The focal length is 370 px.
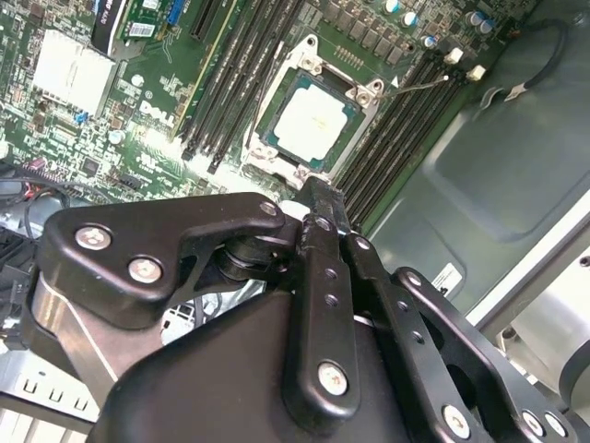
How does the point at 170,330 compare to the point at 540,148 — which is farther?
the point at 170,330

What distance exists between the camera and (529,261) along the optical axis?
0.497 feet

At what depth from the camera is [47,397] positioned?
276 mm

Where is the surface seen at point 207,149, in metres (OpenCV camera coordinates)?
(-0.065, -0.053, 0.275)

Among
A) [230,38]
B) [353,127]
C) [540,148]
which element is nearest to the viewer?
[540,148]

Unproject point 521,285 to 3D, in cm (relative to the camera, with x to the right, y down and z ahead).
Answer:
(9.8, 2.9, 15.6)

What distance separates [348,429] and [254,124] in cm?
22.1

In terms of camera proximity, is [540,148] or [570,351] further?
[570,351]

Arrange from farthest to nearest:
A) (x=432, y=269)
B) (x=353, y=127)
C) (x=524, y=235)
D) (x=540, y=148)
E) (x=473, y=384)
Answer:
1. (x=353, y=127)
2. (x=432, y=269)
3. (x=540, y=148)
4. (x=524, y=235)
5. (x=473, y=384)

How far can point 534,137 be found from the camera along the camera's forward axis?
7.74 inches

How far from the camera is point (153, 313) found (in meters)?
0.07

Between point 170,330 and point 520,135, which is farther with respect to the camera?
point 170,330

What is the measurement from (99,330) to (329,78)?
237 millimetres

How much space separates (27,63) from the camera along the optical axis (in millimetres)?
252

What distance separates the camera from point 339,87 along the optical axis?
0.26 metres

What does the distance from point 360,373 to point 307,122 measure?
216mm

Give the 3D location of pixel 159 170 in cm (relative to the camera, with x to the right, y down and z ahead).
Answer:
(-10.6, -3.9, 28.7)

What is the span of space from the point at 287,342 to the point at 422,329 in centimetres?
3.7

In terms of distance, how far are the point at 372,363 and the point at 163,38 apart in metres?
0.25

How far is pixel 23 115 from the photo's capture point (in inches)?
10.50

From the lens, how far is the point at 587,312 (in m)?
0.30

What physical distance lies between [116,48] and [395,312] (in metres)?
0.20

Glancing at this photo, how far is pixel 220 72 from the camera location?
25.4cm
